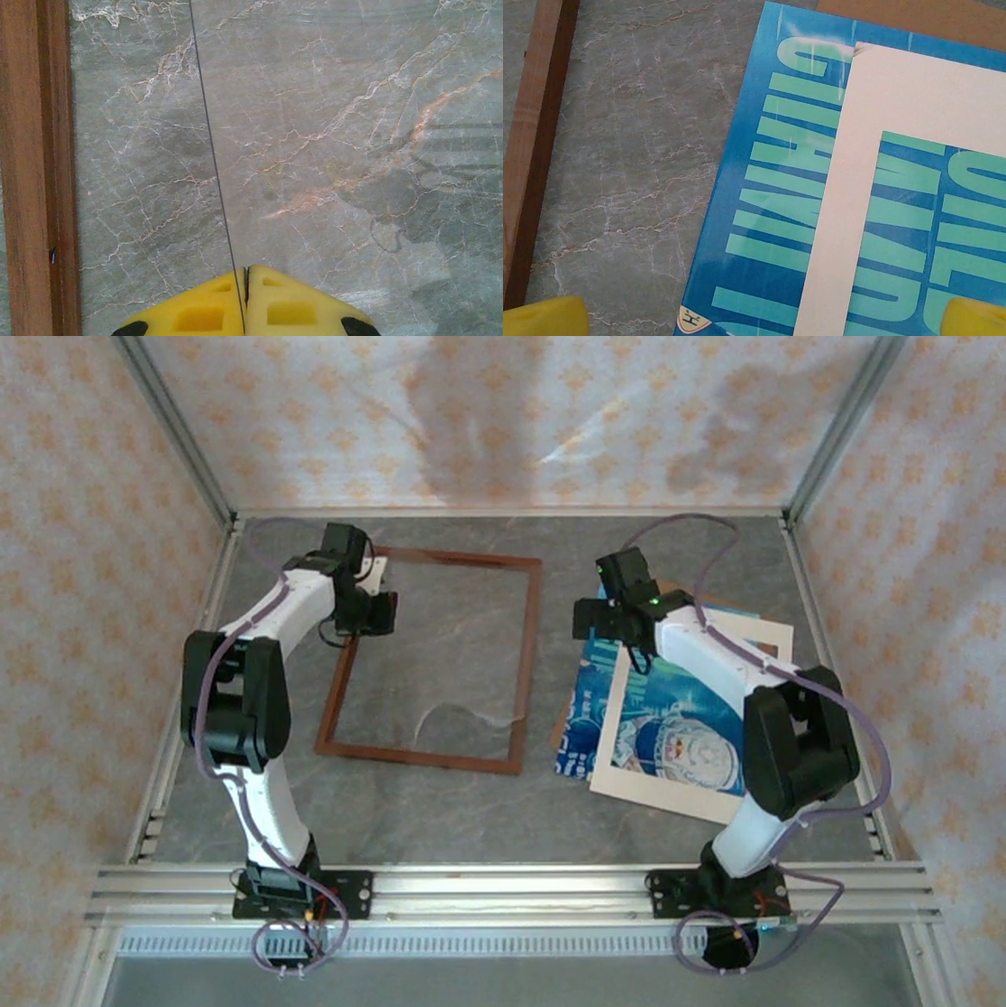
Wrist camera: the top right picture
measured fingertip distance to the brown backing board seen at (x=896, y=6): 20.1 cm.
